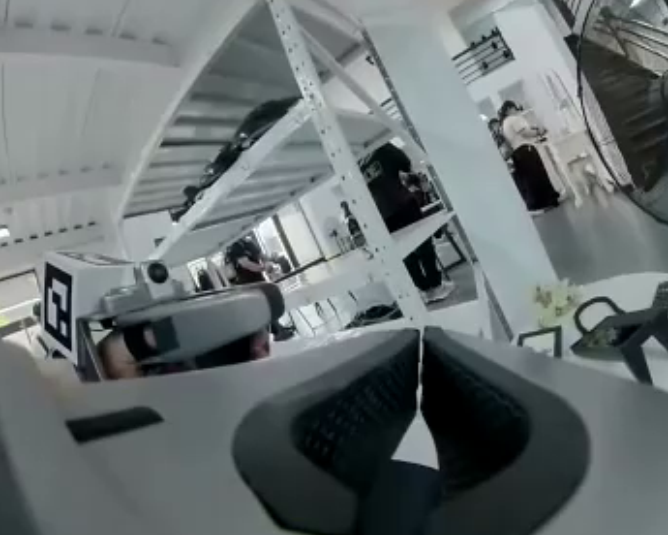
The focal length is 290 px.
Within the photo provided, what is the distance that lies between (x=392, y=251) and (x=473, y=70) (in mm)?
6448

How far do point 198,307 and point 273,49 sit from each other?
106.7cm

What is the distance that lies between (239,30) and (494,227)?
1.078 m

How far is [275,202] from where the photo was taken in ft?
5.178

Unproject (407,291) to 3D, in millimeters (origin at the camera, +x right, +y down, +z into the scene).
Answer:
(165, 60, 675)

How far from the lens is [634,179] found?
1.448 feet

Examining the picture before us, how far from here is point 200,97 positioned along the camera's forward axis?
102.3cm

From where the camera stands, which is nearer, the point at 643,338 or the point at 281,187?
the point at 643,338

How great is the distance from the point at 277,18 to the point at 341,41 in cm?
50.8

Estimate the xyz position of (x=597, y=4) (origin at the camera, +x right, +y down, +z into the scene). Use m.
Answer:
(0.589, -0.597, 0.307)

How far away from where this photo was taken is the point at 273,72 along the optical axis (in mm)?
1030

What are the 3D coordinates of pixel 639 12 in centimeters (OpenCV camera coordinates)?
(69.8, -57.4, 25.5)

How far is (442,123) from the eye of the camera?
34.32 inches

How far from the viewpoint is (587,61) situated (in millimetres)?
395

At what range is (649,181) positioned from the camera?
417 mm

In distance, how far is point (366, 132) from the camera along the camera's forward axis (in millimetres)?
1029

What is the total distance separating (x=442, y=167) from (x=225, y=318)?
0.939 meters

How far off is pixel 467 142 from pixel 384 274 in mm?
572

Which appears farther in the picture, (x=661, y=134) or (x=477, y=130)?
(x=477, y=130)

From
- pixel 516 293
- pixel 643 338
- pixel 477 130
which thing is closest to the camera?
pixel 643 338

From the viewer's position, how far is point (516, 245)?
888 millimetres

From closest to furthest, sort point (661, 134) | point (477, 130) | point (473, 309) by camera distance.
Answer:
point (661, 134), point (477, 130), point (473, 309)

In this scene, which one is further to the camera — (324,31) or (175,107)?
(175,107)
